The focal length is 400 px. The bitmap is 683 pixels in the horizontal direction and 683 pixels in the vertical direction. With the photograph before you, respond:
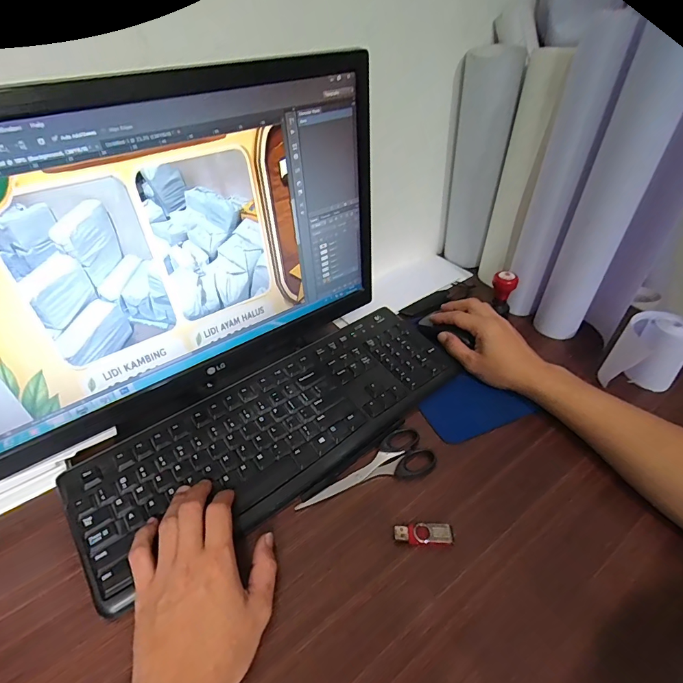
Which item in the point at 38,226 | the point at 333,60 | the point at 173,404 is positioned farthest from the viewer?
the point at 173,404

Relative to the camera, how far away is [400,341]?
538mm

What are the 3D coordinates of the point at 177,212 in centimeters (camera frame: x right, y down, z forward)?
(-13.5, -10.6, 32.9)

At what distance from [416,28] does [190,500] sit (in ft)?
2.169

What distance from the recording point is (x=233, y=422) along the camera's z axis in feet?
1.438

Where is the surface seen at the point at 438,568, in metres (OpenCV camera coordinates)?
(0.086, 0.201, 0.354)

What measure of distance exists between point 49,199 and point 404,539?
39.0 centimetres

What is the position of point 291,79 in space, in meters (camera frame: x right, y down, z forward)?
(-0.043, -0.223, 0.339)

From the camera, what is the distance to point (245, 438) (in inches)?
16.78

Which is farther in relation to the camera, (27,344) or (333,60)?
(333,60)

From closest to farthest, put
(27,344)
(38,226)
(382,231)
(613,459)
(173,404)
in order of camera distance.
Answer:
(38,226), (27,344), (613,459), (173,404), (382,231)

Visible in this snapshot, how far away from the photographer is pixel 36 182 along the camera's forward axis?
0.266 m

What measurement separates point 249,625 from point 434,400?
11.66 inches

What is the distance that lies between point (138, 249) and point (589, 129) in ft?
1.563

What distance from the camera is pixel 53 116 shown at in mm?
256

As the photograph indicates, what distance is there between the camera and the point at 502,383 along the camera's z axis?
491 mm

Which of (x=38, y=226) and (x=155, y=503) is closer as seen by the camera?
(x=38, y=226)

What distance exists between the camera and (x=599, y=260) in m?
0.507

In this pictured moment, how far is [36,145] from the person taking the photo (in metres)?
0.257

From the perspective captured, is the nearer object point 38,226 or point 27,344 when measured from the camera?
point 38,226

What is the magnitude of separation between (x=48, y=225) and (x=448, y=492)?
41.4 cm

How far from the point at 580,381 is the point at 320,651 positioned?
1.233ft

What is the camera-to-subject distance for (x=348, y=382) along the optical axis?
487 millimetres
